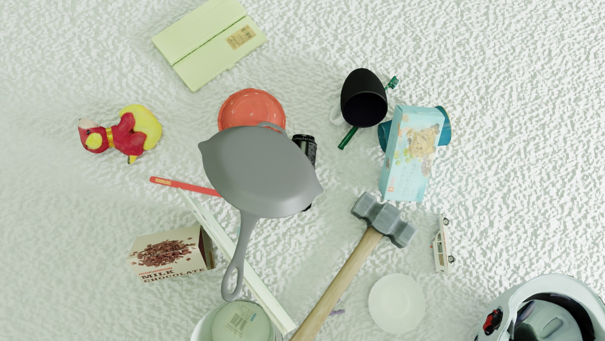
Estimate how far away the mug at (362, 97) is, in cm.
82.1
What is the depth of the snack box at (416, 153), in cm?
77.7
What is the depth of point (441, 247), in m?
0.789
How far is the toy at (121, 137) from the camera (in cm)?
77.9
